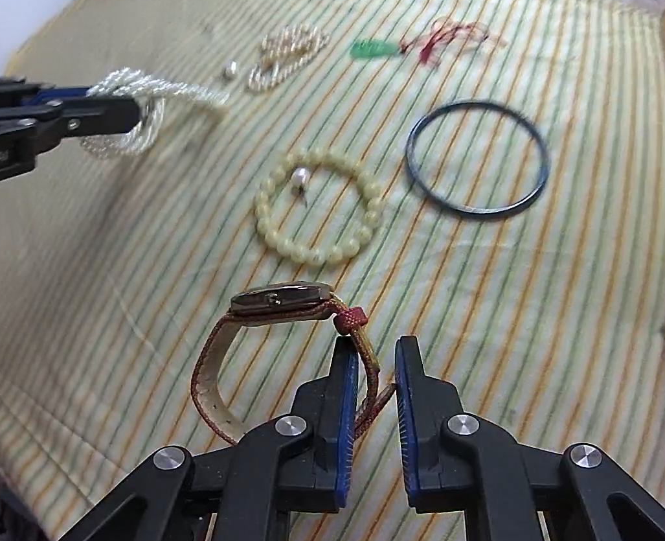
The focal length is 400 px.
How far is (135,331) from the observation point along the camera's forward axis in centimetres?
17.9

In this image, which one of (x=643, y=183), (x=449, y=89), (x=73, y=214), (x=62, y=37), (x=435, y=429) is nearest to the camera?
(x=435, y=429)

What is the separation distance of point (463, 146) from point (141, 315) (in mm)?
177

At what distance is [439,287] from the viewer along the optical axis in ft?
0.517

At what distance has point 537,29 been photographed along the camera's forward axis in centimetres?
19.7

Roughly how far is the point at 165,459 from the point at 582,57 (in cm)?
27.3

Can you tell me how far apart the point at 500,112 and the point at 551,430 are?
0.501 feet

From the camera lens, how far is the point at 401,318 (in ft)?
0.512

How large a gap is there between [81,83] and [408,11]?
274 mm

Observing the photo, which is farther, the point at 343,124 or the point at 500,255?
the point at 343,124

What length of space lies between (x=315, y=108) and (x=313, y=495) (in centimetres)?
18.6

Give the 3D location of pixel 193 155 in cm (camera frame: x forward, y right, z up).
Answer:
(20.8, -7.9, 6.3)

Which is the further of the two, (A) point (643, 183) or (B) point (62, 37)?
(B) point (62, 37)

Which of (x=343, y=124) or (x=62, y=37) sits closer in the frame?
(x=343, y=124)

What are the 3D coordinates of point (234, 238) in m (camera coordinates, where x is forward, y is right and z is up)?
(0.184, -0.046, 0.014)

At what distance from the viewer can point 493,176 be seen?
0.551 feet

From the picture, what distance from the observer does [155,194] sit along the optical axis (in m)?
0.205

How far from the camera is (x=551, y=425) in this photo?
0.129 m

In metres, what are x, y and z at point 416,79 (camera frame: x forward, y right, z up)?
(0.196, 0.044, 0.104)

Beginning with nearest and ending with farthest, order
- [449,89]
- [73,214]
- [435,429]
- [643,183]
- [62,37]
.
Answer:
1. [435,429]
2. [643,183]
3. [449,89]
4. [73,214]
5. [62,37]

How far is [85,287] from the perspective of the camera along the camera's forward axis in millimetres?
196

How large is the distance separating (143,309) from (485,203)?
0.169 m

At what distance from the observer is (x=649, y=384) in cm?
12.3
